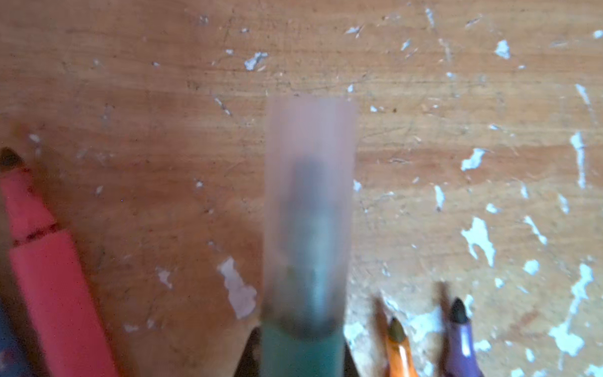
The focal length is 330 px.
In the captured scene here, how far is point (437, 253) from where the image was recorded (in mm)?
136

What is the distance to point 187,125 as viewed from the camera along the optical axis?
0.360 ft

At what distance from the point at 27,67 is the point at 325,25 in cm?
9.9

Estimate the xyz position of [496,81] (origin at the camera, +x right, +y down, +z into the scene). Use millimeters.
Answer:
(80, -41, 137)

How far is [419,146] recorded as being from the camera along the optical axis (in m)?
0.131

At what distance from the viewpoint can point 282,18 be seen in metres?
0.114

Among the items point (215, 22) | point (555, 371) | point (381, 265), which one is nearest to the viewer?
point (215, 22)

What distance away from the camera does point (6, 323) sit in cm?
9.9

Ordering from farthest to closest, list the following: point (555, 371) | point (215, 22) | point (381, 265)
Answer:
point (555, 371) > point (381, 265) > point (215, 22)

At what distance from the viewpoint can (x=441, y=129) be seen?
0.435ft

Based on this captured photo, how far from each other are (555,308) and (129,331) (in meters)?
0.168

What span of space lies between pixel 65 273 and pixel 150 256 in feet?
0.077

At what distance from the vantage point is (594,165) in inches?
5.97

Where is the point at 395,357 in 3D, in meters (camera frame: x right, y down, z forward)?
(0.033, 0.054, 0.124)

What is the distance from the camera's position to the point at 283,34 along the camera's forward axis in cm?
11.5

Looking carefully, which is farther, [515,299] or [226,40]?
[515,299]

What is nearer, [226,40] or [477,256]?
[226,40]

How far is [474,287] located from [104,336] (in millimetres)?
135

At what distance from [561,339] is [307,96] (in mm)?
145

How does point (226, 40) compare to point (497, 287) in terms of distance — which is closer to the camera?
point (226, 40)

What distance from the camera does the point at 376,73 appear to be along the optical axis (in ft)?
0.409

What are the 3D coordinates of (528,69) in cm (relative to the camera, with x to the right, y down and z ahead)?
(9.5, -4.7, 14.0)
